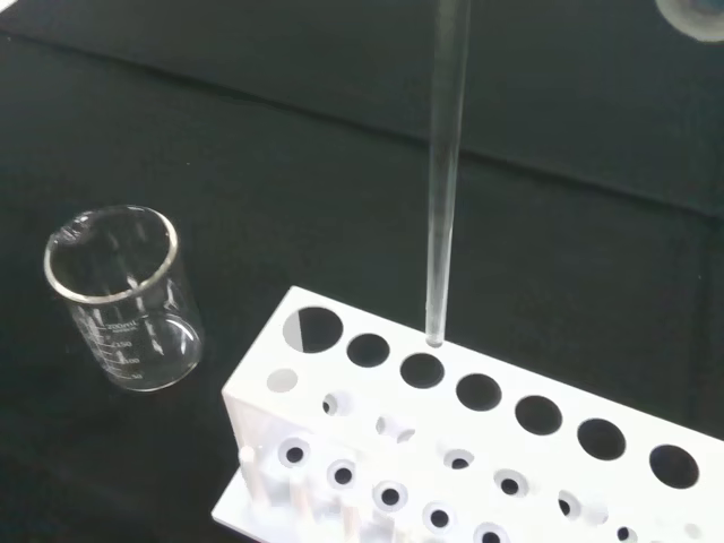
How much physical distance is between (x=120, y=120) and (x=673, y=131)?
47.4 centimetres

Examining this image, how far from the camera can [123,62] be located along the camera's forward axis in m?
0.65

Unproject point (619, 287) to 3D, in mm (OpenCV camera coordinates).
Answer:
(178, 11, 488)

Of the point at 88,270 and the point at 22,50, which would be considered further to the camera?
the point at 22,50

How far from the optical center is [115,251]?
16.34 inches

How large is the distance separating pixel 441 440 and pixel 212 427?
161 mm

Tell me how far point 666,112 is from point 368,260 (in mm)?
316

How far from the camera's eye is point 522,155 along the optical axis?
576 millimetres

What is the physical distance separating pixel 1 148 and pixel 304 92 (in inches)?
10.13

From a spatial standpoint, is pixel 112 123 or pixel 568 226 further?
pixel 112 123

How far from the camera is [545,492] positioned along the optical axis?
301 millimetres

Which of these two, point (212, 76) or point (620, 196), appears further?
point (212, 76)

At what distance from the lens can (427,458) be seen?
30.9 cm

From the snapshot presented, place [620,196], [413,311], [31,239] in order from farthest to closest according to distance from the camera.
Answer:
1. [620,196]
2. [31,239]
3. [413,311]

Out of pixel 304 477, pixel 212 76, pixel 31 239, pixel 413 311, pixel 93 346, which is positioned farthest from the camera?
pixel 212 76

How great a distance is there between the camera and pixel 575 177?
0.56 meters

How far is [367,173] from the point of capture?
0.56 m

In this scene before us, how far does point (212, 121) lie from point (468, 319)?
291 millimetres

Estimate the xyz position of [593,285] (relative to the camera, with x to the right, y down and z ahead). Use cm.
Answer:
(16.0, 0.9, 48.8)

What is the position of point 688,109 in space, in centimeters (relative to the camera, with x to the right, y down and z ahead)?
(28.6, -14.5, 61.8)

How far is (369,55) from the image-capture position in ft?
2.18

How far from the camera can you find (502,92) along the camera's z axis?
2.071 ft

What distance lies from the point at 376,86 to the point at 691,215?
0.29 meters
